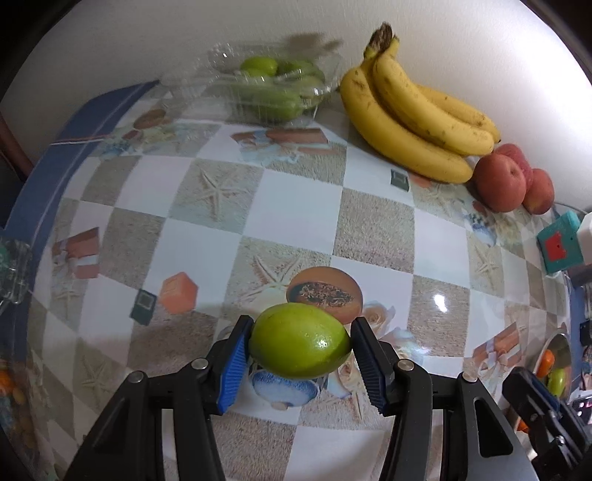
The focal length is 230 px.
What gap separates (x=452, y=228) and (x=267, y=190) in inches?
6.83

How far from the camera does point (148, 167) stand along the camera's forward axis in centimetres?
16.9

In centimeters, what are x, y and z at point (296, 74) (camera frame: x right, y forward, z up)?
(-0.4, 17.7, 19.2)

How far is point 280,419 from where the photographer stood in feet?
0.404

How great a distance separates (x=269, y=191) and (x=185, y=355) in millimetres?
137

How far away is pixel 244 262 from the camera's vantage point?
15.4 cm

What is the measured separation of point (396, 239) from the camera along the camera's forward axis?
16.9 centimetres

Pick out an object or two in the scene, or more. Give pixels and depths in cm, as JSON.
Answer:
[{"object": "green fruit", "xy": [299, 340], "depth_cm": 9.3}, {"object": "patterned table", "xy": [373, 218], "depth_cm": 17.3}]

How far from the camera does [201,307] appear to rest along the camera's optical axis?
0.466 ft

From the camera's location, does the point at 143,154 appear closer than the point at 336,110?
Yes

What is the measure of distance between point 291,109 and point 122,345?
0.818 ft

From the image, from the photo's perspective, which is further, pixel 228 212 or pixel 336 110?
pixel 336 110

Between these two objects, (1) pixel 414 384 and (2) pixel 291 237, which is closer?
(1) pixel 414 384

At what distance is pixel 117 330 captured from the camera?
0.127 m

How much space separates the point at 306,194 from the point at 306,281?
2.73 inches

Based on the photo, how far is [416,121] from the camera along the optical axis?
16.1cm

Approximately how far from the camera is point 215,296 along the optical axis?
14.5 centimetres

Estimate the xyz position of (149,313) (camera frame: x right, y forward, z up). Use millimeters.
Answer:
(-109, 135, -38)
